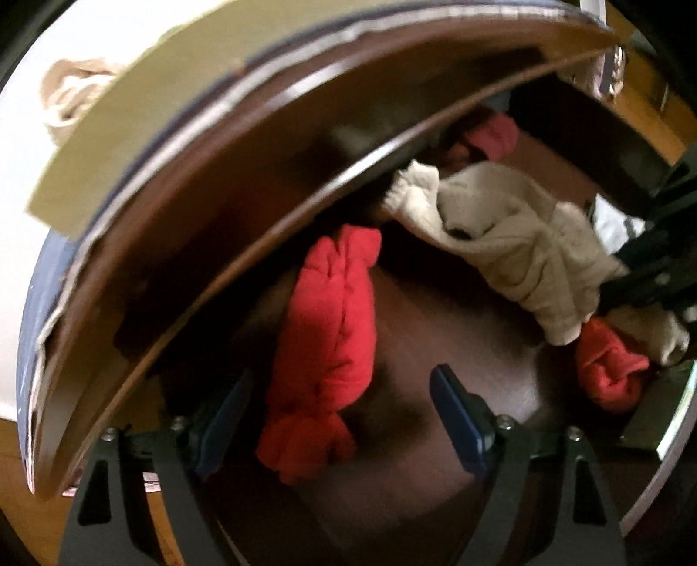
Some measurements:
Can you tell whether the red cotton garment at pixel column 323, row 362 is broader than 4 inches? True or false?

false

